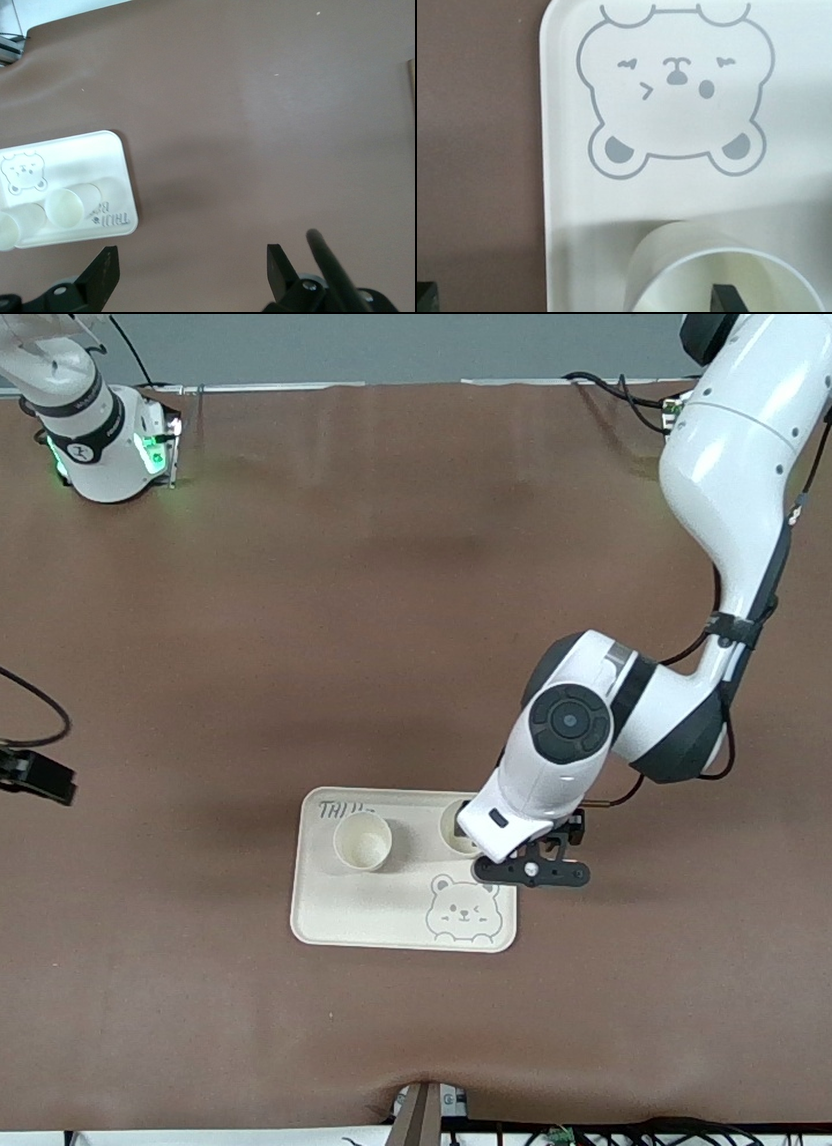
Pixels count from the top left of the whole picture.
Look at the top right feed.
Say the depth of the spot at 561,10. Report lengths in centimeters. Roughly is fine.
23cm.
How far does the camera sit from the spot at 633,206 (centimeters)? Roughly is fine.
Maybe 24cm.
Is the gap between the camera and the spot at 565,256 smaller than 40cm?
Yep.
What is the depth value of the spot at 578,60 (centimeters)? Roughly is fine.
About 24cm.
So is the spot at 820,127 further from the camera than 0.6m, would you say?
Nope.
